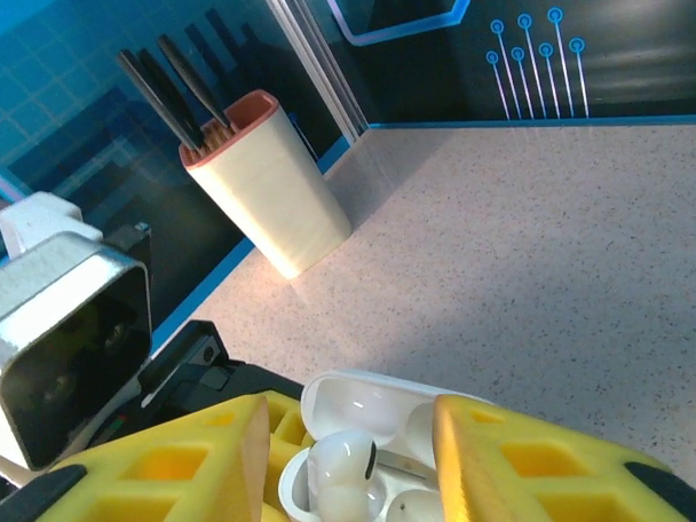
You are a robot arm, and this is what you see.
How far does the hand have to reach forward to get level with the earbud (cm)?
Approx. 0.8 centimeters.
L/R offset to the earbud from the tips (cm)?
My estimate is 0.2 centimeters to the left.
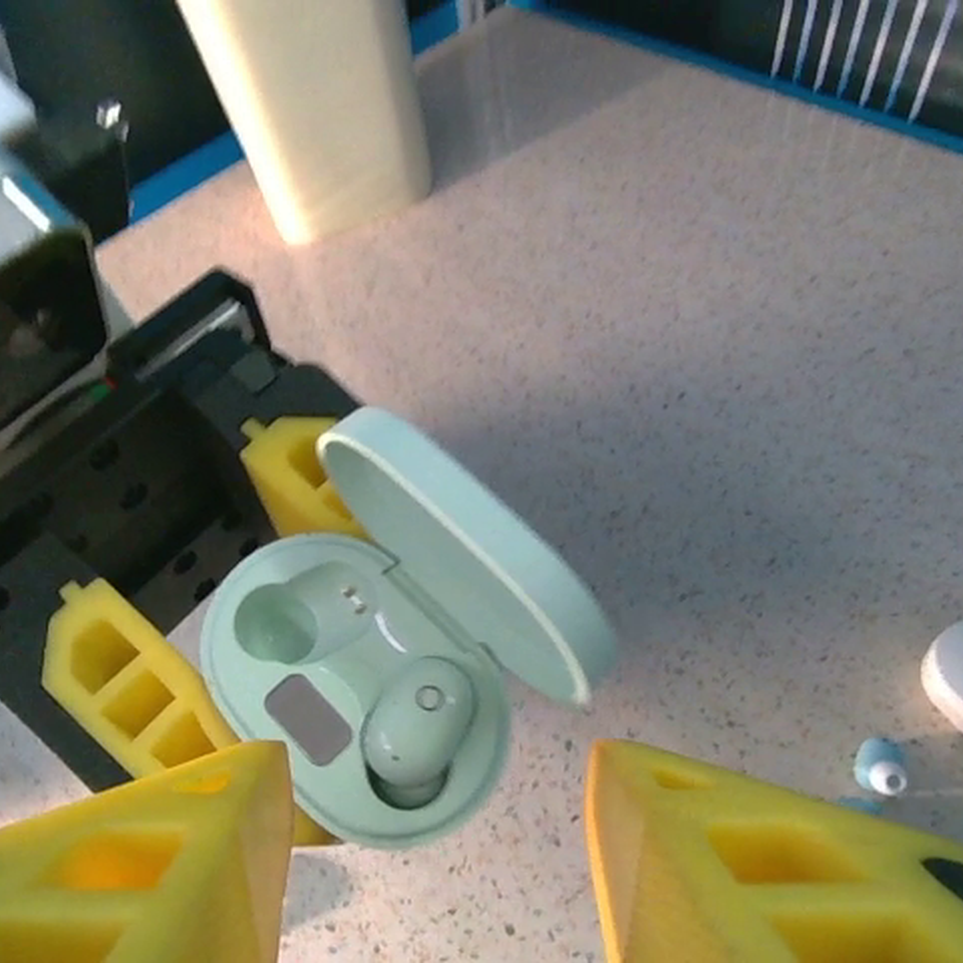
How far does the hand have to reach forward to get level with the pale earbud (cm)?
Approx. 2.7 centimeters.
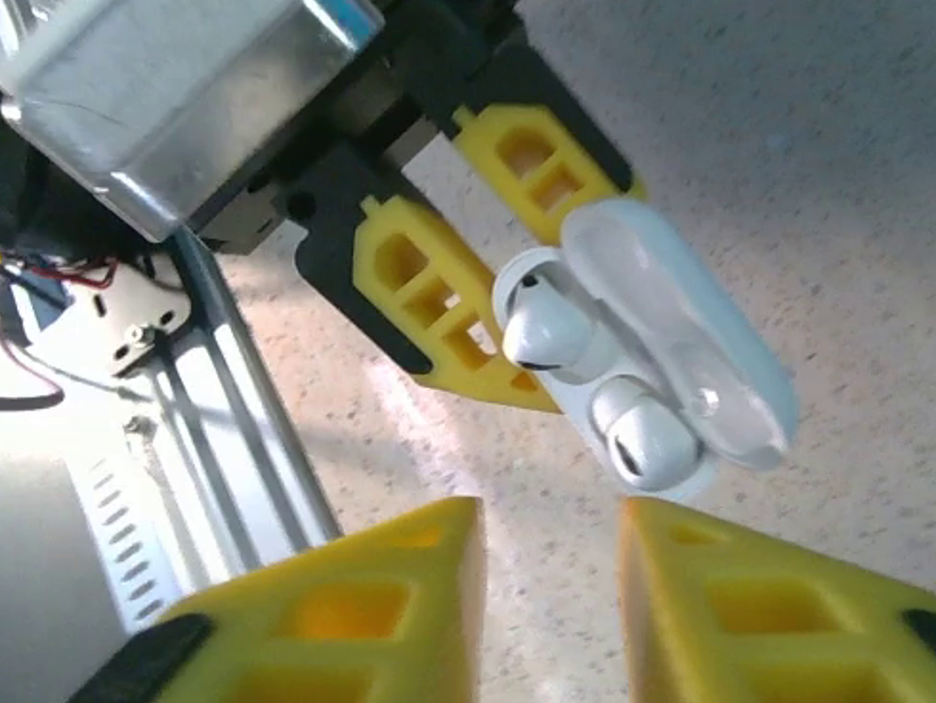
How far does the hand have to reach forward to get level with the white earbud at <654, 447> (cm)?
Approx. 4.2 centimeters.
